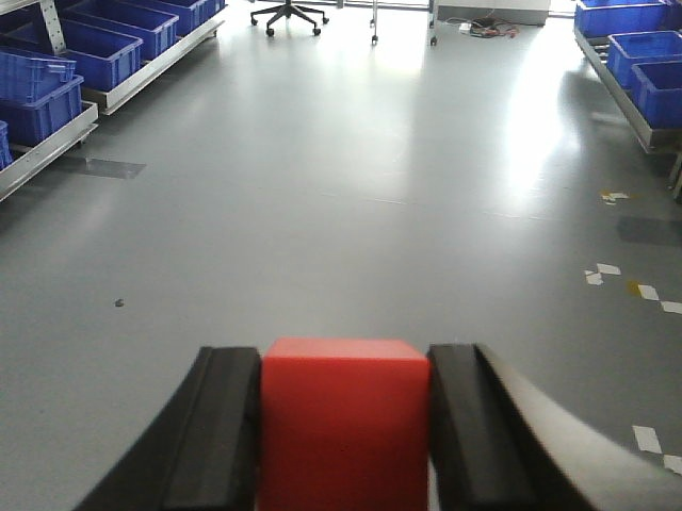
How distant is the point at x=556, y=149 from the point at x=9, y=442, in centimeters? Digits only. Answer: 236.4
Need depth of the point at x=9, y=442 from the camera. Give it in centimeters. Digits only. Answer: 121.2
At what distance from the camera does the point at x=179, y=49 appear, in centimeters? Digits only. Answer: 301.1
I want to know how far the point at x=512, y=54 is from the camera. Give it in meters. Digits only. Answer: 3.687
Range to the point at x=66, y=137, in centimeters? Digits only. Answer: 209.8
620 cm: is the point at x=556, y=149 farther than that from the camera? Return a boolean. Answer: False
